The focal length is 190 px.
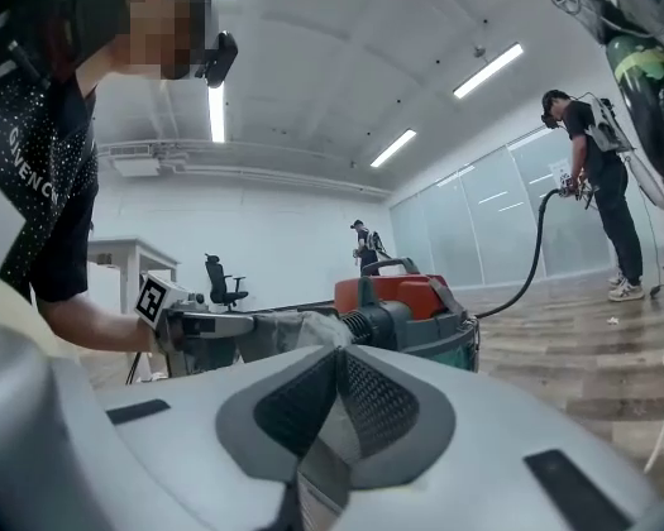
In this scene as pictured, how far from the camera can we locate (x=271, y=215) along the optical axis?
13.764 feet

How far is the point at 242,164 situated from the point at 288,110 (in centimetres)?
161.3

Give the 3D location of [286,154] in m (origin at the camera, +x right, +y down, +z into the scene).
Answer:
(-1.092, -2.599, 4.061)

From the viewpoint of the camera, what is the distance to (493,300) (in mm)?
1901

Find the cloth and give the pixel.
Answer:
(300, 330)

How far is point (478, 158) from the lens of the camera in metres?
2.87

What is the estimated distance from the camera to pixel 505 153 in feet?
7.85

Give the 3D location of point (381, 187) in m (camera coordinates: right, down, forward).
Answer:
(1.466, -2.324, 5.336)

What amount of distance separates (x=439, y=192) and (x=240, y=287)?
4830 millimetres

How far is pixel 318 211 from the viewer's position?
464.7cm

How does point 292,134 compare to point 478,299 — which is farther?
point 292,134

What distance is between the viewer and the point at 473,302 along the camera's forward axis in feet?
6.66

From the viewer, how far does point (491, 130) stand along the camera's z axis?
2494mm

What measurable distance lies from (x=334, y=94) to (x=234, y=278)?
402.3 centimetres

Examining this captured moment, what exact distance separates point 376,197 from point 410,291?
5.61 m

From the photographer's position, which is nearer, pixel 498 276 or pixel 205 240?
pixel 498 276

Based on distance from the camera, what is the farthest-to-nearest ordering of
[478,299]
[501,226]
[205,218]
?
[205,218] > [501,226] > [478,299]

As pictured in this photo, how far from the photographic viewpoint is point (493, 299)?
1973 millimetres
